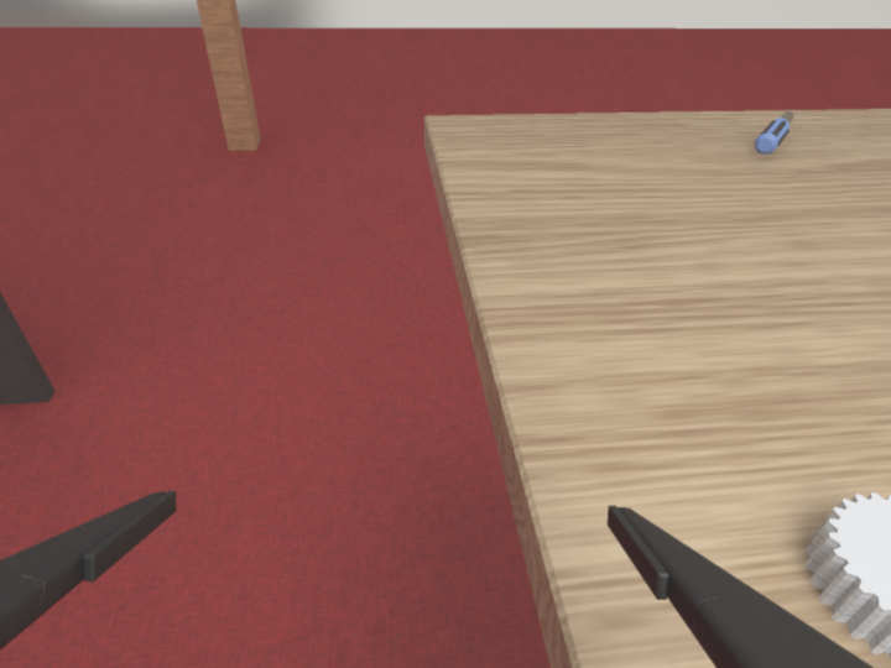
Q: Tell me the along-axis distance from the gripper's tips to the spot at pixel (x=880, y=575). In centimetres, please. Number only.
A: 3.5
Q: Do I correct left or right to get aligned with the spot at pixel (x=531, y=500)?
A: right
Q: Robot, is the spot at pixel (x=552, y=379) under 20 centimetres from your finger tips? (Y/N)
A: Y
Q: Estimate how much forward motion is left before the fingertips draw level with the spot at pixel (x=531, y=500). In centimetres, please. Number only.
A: 7.5
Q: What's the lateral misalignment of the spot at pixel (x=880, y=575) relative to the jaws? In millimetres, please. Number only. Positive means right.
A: 139
